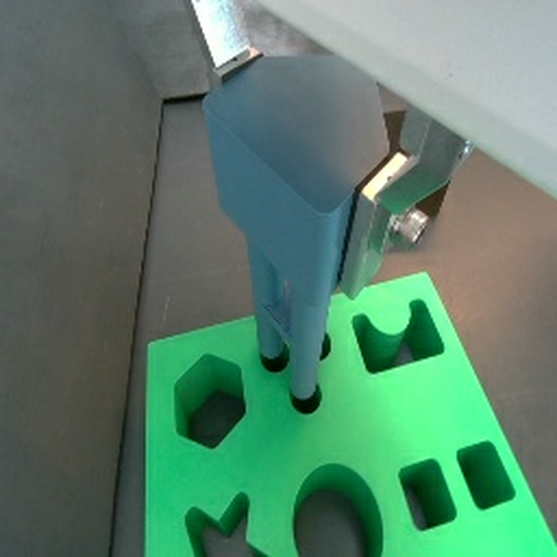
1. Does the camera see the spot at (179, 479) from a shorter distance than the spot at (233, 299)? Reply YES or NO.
YES
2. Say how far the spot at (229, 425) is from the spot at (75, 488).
112 mm
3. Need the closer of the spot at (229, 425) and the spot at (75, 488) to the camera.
the spot at (75, 488)
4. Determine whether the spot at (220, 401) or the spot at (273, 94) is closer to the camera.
the spot at (273, 94)
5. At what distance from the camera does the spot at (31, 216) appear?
278 mm
